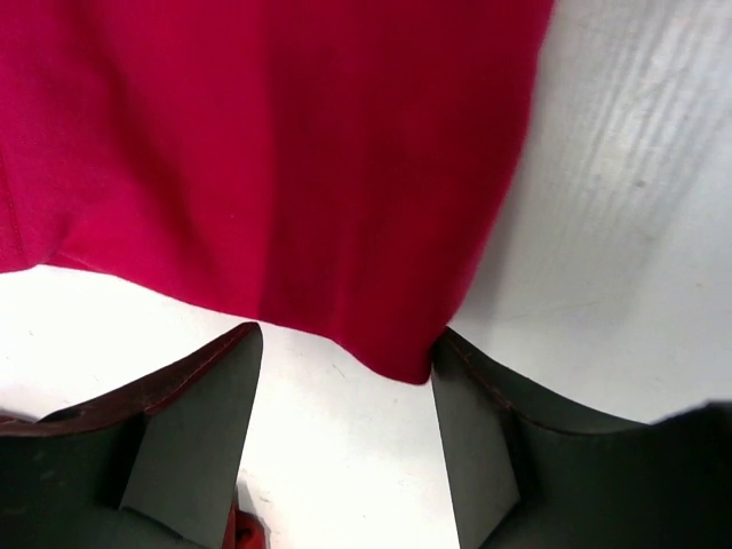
> The gripper needs to line up with the red cloth at (x=288, y=162); what side-to-side move does that take? Reply in plain English.
Just about 0.6 in left.
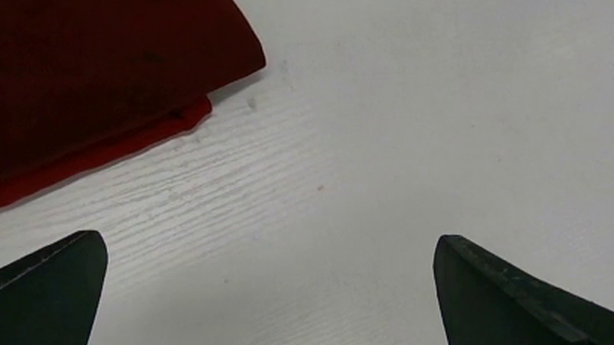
> The gripper needs to line up with the maroon cloth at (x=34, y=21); what side-to-side move does that take? Reply in plain English.
Just about 4.7 in left.
